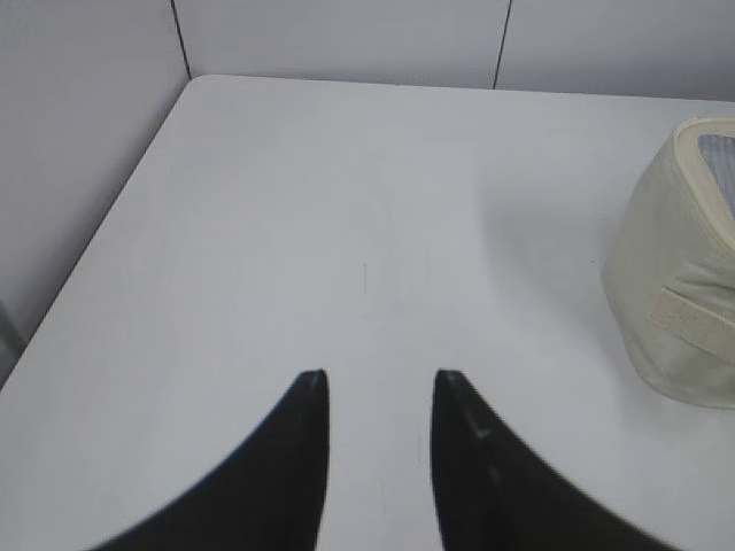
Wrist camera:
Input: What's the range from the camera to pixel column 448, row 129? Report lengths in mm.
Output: 657 millimeters
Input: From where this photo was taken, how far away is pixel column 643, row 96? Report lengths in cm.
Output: 75.2 centimeters
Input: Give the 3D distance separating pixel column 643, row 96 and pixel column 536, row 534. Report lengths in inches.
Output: 31.7 inches
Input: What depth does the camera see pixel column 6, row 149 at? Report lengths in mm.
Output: 444 millimeters
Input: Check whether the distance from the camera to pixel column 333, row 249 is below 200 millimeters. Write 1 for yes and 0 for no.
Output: 0
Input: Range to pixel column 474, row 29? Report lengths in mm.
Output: 698 millimeters
